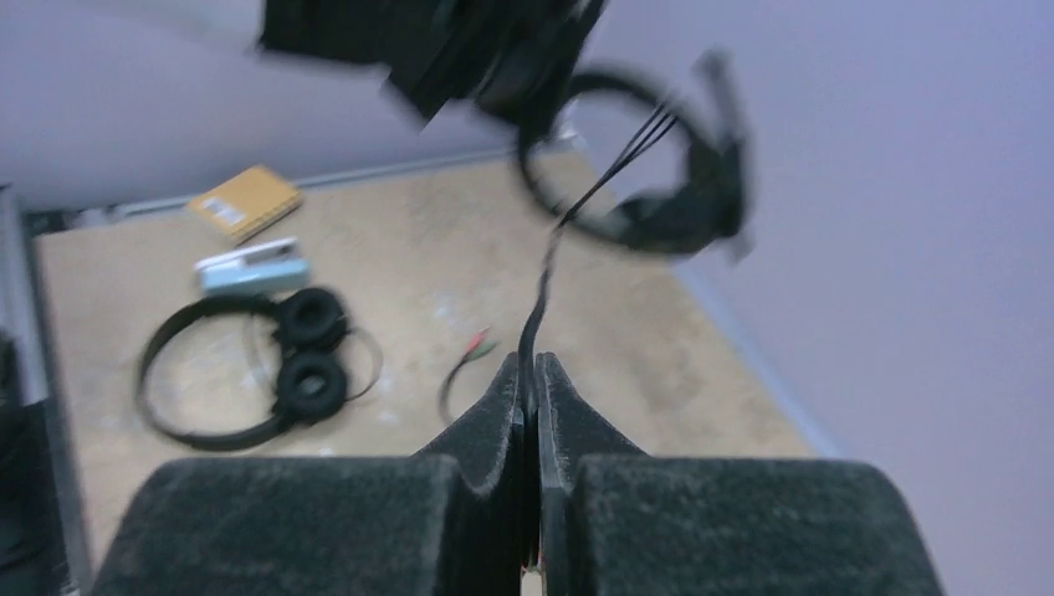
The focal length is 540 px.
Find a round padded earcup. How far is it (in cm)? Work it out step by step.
Location: (312, 378)
Endpoints: (306, 421), (317, 351)
Size in the image = sqrt((317 - 306)^2 + (421 - 351)^2) = 71 px
Actual size: about 6.6 cm
Distance = focal length * actual size / size in the image = 540 * 6.6 / 71 = 50.2 cm
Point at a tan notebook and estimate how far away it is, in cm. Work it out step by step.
Location: (250, 201)
Endpoints: (211, 224), (283, 180)
Size in the image = sqrt((283 - 211)^2 + (224 - 180)^2) = 84 px
Actual size: about 10.2 cm
Distance = focal length * actual size / size in the image = 540 * 10.2 / 84 = 65.6 cm
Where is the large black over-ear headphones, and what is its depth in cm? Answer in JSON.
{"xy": [308, 317], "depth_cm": 53.7}
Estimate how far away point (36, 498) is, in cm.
41.8
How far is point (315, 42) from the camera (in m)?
0.226
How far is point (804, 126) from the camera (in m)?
0.607
